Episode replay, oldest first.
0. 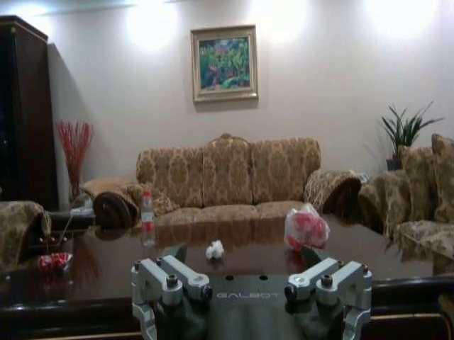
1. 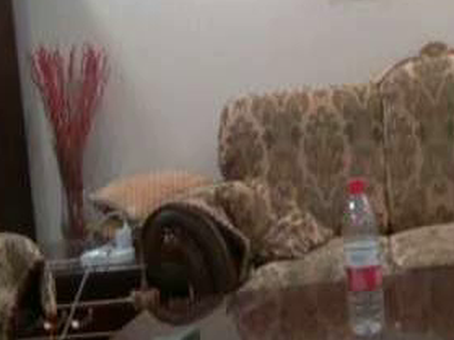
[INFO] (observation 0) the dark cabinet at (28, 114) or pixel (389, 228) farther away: dark cabinet at (28, 114)
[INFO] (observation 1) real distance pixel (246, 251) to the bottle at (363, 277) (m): 0.97
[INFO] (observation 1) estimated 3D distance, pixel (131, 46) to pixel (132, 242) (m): 1.04
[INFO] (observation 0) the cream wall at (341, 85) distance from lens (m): 2.66
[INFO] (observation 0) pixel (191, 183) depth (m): 2.45
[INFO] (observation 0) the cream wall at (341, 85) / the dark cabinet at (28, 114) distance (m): 3.51
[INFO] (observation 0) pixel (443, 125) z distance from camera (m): 2.62
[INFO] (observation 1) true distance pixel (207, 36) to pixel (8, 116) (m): 1.07
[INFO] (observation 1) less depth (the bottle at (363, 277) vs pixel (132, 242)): bottle at (363, 277)
